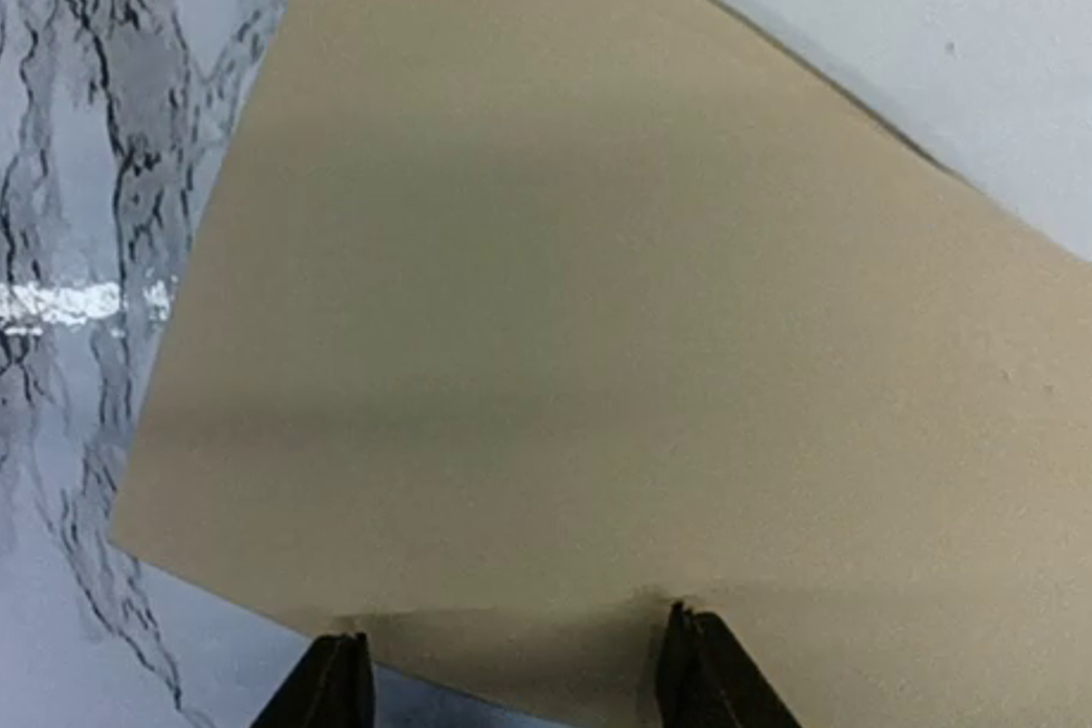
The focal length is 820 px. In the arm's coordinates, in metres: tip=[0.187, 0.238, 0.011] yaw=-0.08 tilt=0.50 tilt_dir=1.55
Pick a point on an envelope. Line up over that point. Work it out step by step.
Envelope: at (576, 322)
Going straight down, the gripper lands at: (506, 663)
Offset right in the image ≈ 0.009 m
Offset up in the image ≈ 0.044 m
Image right, in the arm's axes = (cos(yaw), sin(yaw)) = (cos(-0.08), sin(-0.08)) = (0.997, -0.080)
Image up, in the arm's axes = (-sin(yaw), cos(yaw)) = (0.080, 0.997)
Move = offset right * image right + offset up * image up = 0.009 * (0.997, -0.080) + 0.044 * (0.080, 0.997) = (0.012, 0.043) m
Goal = tip + move = (0.187, 0.238) + (0.012, 0.043) = (0.199, 0.281) m
Length of the move = sqrt(0.012^2 + 0.043^2) = 0.045 m
Already lined up (within 0.02 m)? 0.045 >= 0.02, so no
